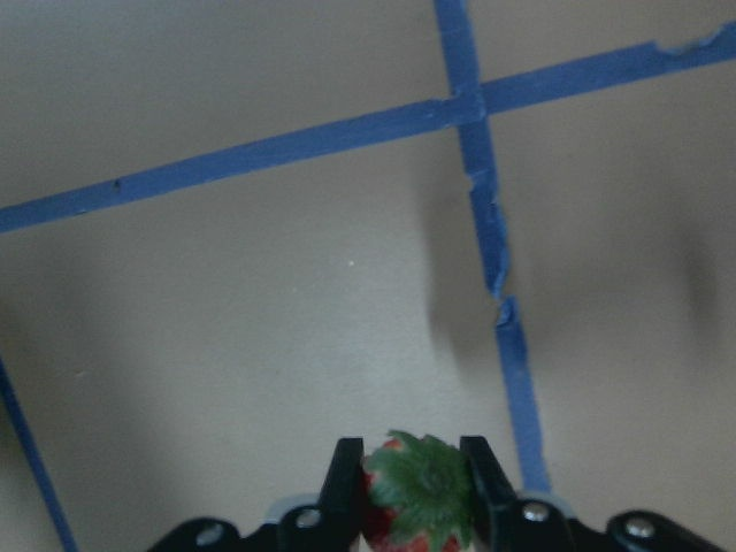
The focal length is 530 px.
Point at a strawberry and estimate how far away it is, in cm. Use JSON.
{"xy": [418, 482], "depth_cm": 13.2}
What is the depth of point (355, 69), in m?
0.17
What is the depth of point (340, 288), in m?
0.19
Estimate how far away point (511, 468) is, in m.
0.20
